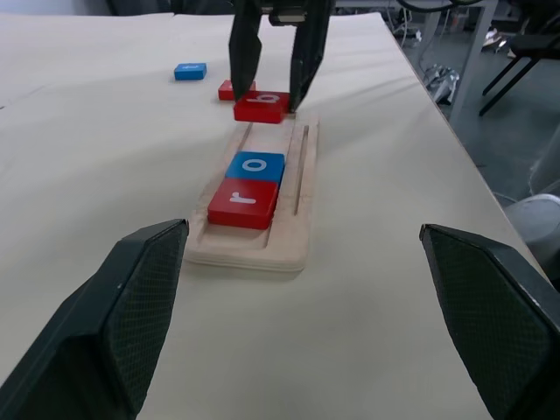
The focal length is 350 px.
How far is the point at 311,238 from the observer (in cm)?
17.7

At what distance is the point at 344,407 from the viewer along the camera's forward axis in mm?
100

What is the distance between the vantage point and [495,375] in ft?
0.225

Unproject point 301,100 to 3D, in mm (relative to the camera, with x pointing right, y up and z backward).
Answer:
(15, 77, -230)

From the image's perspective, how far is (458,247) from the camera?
0.272 ft

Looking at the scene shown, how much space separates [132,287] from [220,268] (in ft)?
0.315

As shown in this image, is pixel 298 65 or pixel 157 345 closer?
pixel 157 345

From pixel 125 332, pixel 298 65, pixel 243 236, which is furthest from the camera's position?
pixel 298 65

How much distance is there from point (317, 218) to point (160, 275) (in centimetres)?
12.0

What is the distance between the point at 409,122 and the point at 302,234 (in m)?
0.175

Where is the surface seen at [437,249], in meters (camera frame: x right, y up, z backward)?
(0.044, -0.010, -0.094)

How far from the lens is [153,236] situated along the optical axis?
0.256ft

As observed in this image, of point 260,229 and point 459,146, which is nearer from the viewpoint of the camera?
point 260,229

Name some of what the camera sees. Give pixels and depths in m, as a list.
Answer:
- pale wooden tray [289,219]: 0.158 m

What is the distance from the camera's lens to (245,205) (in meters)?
0.163

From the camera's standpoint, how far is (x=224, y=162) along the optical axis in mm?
204

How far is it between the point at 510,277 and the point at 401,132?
20.9 cm

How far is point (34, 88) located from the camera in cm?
35.1
